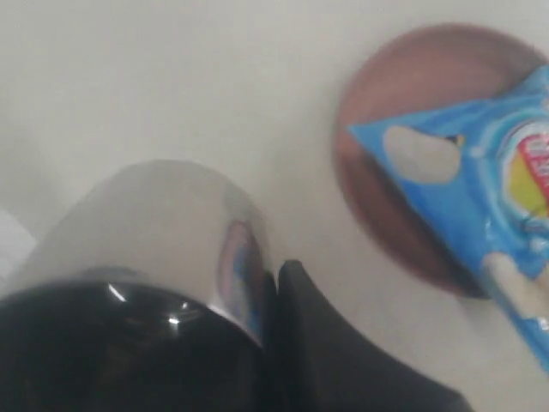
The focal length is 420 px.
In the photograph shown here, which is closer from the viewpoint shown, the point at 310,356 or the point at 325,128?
the point at 310,356

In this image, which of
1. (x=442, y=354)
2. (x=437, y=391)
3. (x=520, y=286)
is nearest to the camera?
(x=437, y=391)

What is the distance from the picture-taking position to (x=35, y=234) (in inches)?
8.78

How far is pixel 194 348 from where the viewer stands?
0.071m

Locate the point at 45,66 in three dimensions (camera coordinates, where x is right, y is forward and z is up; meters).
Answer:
(-0.127, 0.238, 0.067)

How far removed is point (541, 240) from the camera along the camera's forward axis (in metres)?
0.180

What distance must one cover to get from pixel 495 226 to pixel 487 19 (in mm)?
160

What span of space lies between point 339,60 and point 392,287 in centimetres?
13.7

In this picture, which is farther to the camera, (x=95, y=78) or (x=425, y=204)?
(x=95, y=78)

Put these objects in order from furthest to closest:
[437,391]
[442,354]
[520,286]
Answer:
[442,354]
[520,286]
[437,391]

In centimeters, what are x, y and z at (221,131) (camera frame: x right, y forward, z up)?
(-2.9, 24.3, 3.2)

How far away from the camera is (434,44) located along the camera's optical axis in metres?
0.252

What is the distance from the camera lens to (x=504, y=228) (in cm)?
18.1

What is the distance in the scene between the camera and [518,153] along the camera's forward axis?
189 mm

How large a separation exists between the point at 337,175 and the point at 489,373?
136 millimetres

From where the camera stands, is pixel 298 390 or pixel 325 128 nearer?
pixel 298 390

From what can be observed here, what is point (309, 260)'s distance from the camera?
0.766 ft

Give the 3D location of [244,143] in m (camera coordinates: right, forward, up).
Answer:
(-0.016, 0.244, 0.025)

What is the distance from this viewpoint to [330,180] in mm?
243

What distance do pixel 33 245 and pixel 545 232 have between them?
243 mm

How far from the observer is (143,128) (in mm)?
237

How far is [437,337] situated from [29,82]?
0.868 feet
